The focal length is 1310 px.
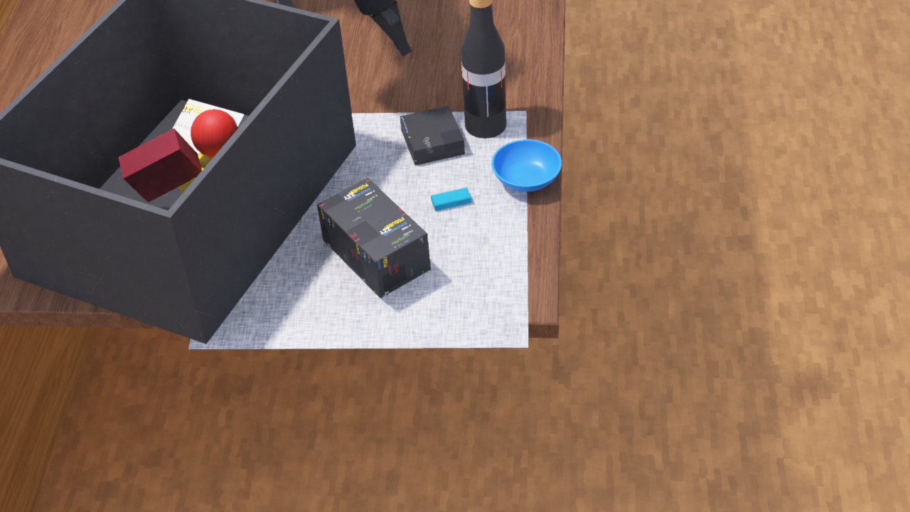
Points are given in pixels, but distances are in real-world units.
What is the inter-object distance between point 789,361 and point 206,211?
128.7cm

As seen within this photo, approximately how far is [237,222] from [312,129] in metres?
0.190

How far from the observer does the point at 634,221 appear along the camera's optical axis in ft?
8.788

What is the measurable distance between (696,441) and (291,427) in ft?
2.371

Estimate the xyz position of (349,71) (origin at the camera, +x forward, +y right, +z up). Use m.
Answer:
(1.985, -0.161, 0.281)

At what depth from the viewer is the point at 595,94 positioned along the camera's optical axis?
2.965 meters

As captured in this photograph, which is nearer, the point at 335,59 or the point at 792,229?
the point at 335,59

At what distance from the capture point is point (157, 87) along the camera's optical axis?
1.884m

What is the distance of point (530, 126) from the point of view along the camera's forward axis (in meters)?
1.877

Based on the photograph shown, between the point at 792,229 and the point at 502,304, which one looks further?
the point at 792,229

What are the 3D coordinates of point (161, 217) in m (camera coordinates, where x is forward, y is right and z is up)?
(1.467, -0.330, 0.044)

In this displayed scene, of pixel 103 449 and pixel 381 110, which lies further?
pixel 103 449

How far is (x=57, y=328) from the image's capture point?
7.722 feet

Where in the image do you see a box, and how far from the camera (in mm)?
[375, 237], 1639 mm

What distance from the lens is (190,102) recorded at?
6.040 ft

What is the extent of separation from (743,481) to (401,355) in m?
0.666

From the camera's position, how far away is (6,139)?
1615 millimetres

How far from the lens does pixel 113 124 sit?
5.940 feet
